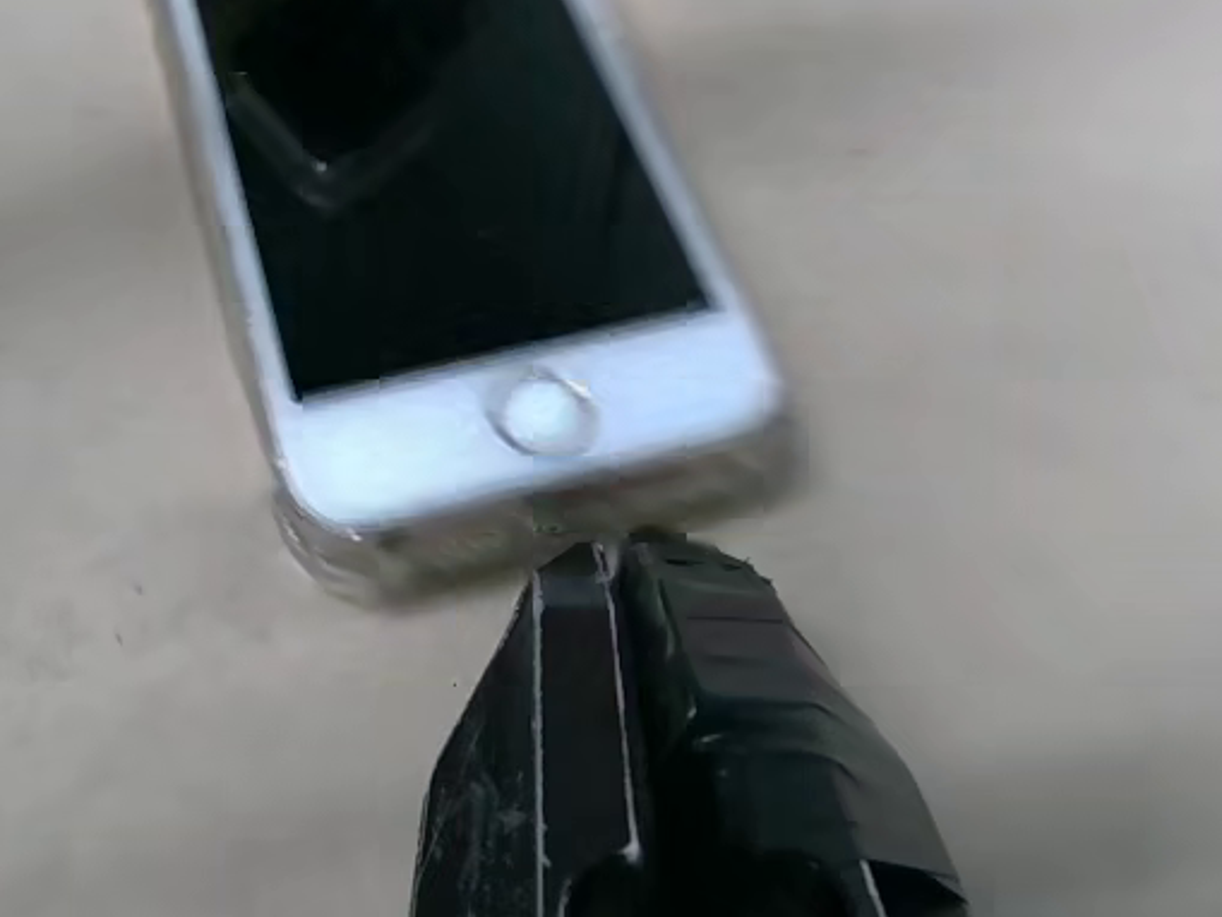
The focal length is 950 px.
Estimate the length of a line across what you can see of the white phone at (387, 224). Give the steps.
Physical size ≈ 5.8 cm
Endpoints: (217, 269), (668, 152)
Apparent size = sqrt((668 - 217)^2 + (269 - 152)^2) = 466 px
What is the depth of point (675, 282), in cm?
11.2
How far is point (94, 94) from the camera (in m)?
0.13
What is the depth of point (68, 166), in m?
0.12
